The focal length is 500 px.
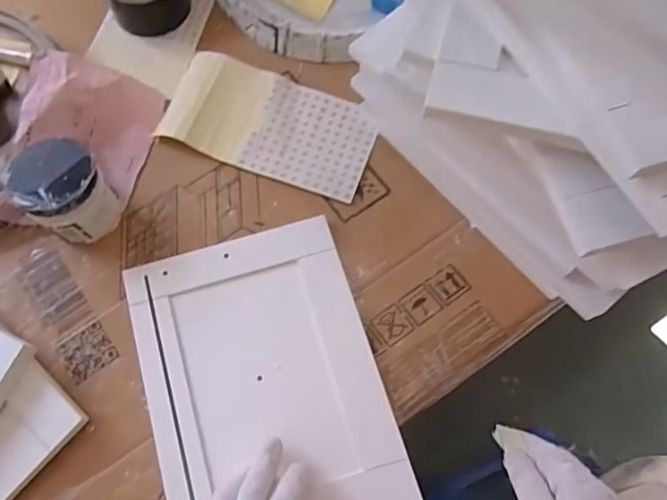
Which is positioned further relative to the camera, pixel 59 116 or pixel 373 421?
pixel 59 116

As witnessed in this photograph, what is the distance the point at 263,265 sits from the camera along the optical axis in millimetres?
504

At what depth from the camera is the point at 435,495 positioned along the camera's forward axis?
42.06 inches

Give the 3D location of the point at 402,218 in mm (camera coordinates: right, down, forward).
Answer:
(69, -31, 544)

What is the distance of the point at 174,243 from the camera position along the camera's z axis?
51.7 cm

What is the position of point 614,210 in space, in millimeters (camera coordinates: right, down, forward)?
(174, -23, 343)

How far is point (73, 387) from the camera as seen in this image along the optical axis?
0.462 metres

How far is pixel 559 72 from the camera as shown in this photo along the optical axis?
0.341 meters

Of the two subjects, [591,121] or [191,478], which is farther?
[191,478]

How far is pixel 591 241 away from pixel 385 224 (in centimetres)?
21.9

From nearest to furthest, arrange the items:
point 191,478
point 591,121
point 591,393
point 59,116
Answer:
point 591,121
point 191,478
point 59,116
point 591,393

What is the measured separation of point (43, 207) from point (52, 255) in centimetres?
8.9

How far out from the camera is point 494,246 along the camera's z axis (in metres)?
0.531

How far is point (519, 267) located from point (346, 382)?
20.9cm

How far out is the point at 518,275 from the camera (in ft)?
1.720

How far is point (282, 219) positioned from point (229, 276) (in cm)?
8.3

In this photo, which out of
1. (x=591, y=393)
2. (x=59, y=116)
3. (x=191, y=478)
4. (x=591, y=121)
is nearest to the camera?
(x=591, y=121)

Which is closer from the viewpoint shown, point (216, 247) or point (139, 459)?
point (139, 459)

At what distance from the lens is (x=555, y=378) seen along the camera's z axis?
1.217m

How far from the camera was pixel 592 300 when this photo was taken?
0.477 m

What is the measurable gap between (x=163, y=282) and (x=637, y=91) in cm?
40.0

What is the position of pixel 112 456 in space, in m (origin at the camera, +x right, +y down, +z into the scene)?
(-0.210, 0.195, 0.442)

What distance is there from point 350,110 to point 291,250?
0.185m
